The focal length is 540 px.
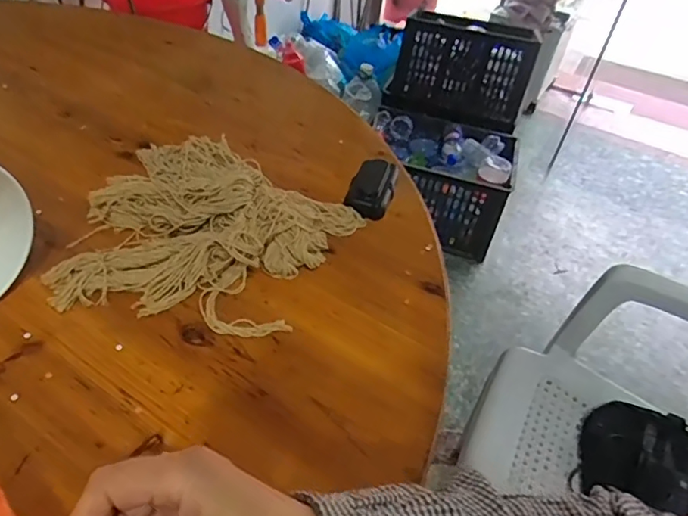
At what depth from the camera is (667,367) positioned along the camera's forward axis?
61.49 inches

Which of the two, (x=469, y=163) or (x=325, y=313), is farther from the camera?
(x=469, y=163)

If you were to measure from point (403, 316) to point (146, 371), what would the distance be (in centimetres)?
24.6

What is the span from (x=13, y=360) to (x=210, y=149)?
0.343m

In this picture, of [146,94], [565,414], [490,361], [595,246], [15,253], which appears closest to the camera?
[15,253]

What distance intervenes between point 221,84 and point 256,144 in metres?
0.188

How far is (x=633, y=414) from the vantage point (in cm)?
90.0

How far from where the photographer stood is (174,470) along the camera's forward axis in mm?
242

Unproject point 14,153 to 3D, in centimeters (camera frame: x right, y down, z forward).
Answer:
(-41.1, -13.0, 64.9)

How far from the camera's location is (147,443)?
405 mm

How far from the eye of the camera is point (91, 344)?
0.464m

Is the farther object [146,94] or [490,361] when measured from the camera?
[490,361]

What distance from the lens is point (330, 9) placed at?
2.649m

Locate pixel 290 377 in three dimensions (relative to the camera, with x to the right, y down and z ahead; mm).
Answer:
(-47, 104, 469)

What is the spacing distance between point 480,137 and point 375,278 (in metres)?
1.317

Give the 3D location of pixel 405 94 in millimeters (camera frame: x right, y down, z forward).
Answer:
(211, -570, 1908)

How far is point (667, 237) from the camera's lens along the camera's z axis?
2022 mm

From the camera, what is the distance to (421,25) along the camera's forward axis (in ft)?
5.720

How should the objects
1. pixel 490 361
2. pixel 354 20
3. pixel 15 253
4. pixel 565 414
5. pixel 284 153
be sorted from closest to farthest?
pixel 15 253 < pixel 284 153 < pixel 565 414 < pixel 490 361 < pixel 354 20

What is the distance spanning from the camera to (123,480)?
23.9cm

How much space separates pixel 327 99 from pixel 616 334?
122.3 cm

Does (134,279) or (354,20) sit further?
(354,20)

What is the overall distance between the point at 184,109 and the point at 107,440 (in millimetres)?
521
